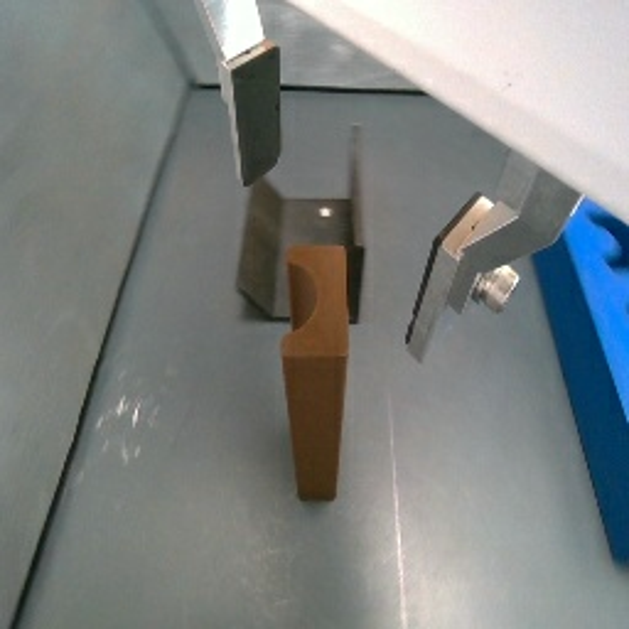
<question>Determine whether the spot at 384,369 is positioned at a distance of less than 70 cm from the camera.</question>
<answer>yes</answer>
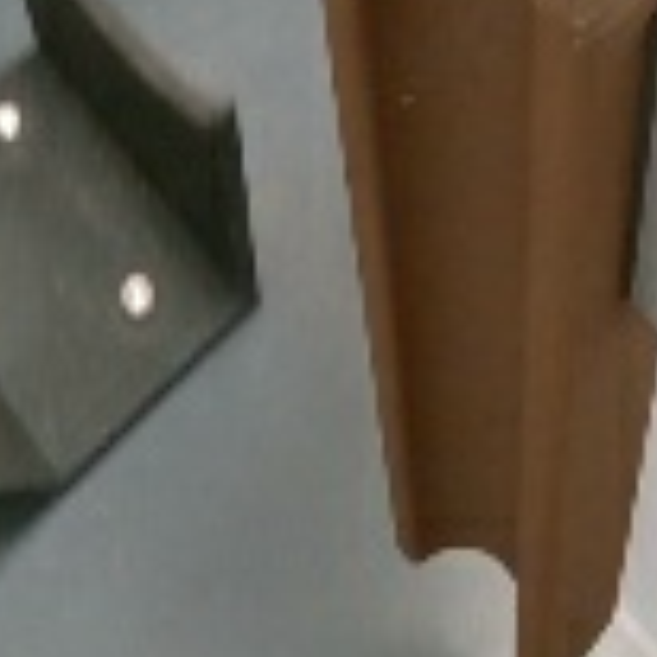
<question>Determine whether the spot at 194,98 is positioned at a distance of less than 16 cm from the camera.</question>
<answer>no</answer>
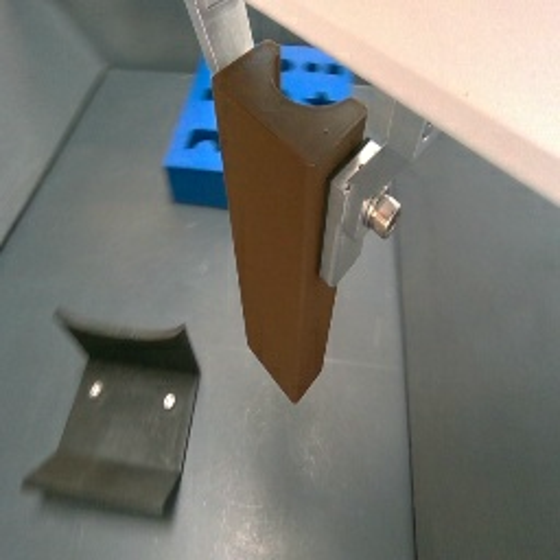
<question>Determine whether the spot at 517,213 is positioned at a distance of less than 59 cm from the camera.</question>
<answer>yes</answer>
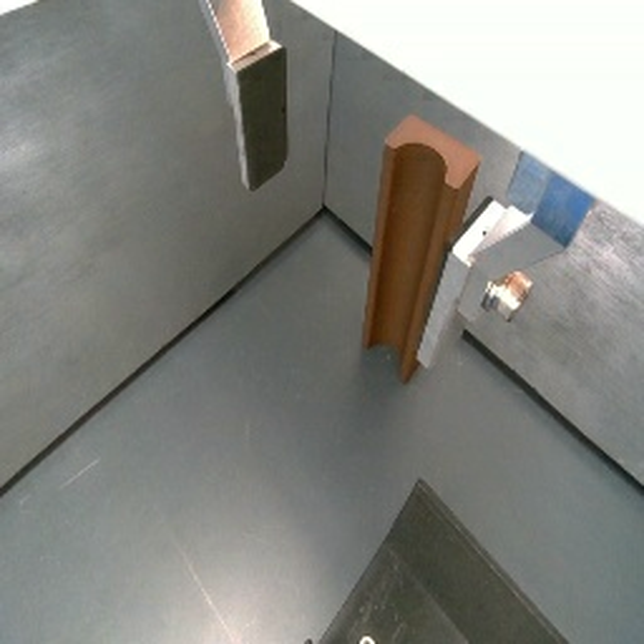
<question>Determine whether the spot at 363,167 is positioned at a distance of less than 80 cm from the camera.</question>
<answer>yes</answer>
